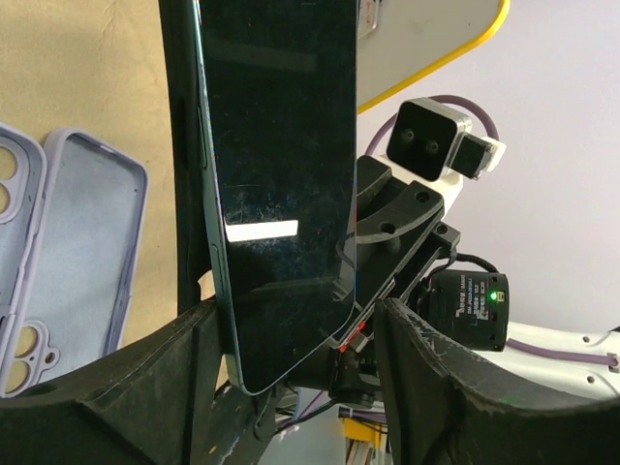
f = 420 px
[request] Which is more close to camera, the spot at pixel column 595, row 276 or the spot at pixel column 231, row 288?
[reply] spot at pixel column 231, row 288
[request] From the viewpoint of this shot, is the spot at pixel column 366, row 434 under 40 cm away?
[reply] no
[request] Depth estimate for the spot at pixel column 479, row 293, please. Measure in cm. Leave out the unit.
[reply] 27.6
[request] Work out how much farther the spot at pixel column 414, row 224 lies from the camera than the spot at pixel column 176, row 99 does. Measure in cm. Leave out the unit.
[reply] 10.3
